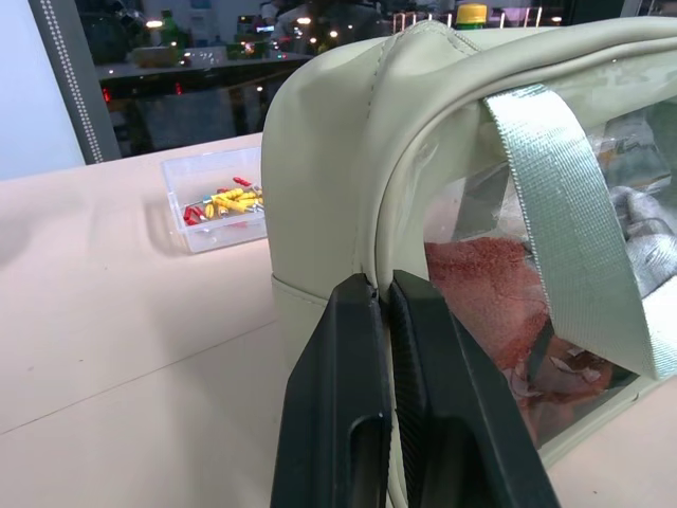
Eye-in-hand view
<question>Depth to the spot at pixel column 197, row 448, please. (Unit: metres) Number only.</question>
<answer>0.182</answer>
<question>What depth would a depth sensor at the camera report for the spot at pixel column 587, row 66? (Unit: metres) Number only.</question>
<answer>0.108</answer>
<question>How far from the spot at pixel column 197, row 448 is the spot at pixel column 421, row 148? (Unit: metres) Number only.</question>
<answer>0.163</answer>
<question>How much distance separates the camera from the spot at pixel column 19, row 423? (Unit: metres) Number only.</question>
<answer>0.196</answer>
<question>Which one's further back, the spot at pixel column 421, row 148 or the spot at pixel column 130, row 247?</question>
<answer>spot at pixel column 130, row 247</answer>
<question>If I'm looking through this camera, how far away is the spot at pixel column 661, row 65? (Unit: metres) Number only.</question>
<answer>0.119</answer>
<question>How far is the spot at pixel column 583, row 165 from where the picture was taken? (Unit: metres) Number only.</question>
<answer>0.102</answer>
